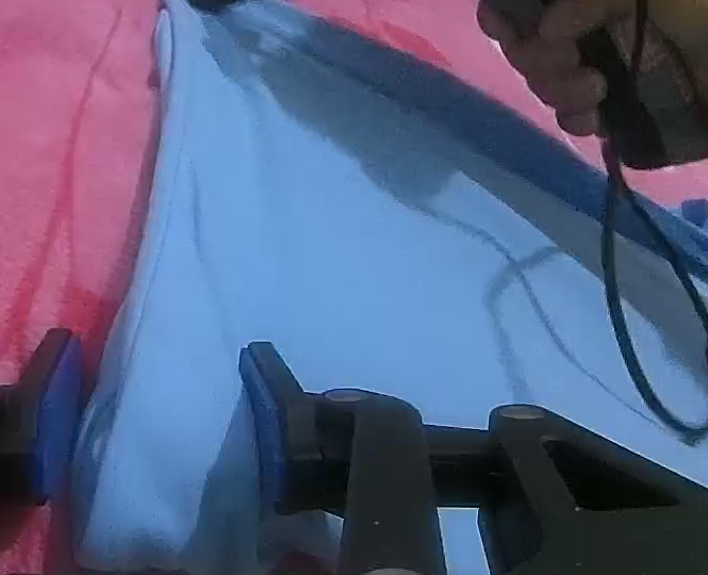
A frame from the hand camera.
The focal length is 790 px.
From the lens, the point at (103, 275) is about 171 mm away.
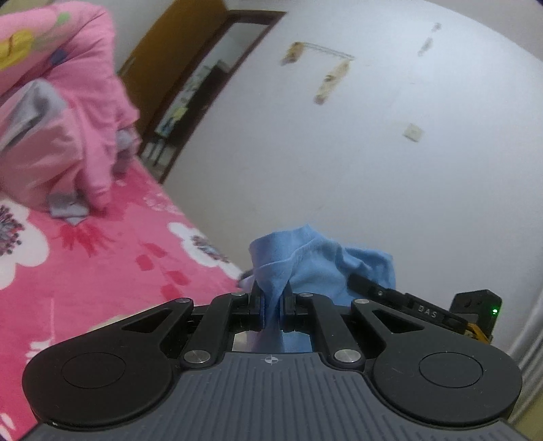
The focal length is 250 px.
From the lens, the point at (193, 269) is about 557 mm away.
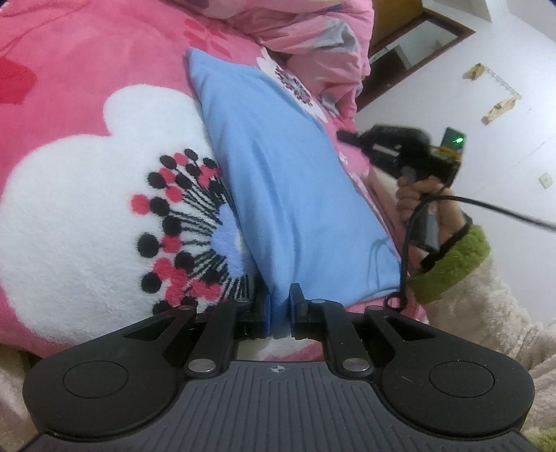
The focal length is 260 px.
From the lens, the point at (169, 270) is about 107 mm away.
